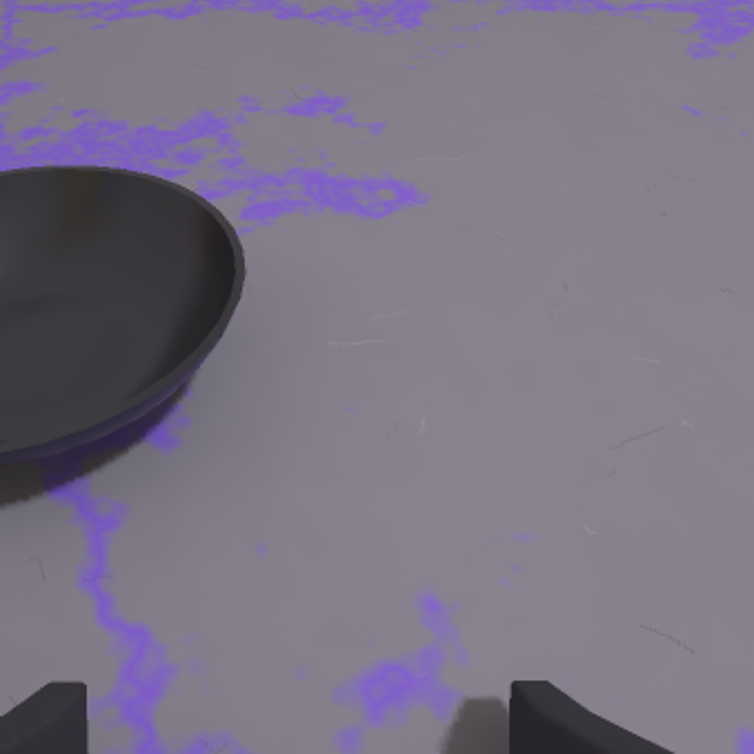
| the spot at column 85, row 425 L-R distance from jaws | left by 5.2 centimetres |
| the bowl @ column 1, row 316 L-R distance from jaws | left by 10.2 centimetres |
| the spot at column 492, row 741 L-R distance from jaws | right by 4.1 centimetres |
| the spot at column 617, row 328 L-R distance from jaws | right by 10.7 centimetres |
| TCP to the spot at column 492, row 741 along tool axis | 0.6 centimetres |
| remaining end effector advance to the bowl @ column 1, row 316 | 10.3 centimetres |
